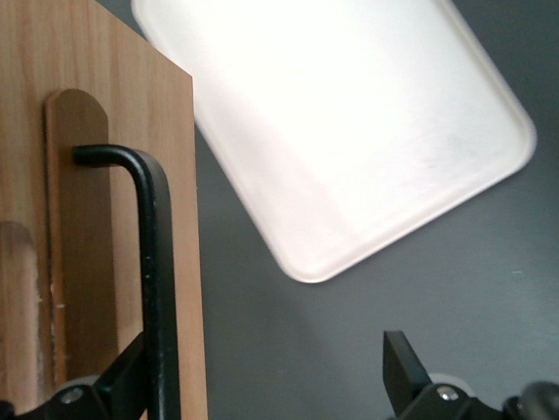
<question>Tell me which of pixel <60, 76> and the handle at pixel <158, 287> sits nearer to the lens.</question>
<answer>the handle at pixel <158, 287></answer>
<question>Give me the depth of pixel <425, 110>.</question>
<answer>around 373 millimeters</answer>
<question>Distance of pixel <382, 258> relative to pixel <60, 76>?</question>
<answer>around 324 millimeters</answer>
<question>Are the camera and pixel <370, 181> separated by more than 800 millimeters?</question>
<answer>no</answer>
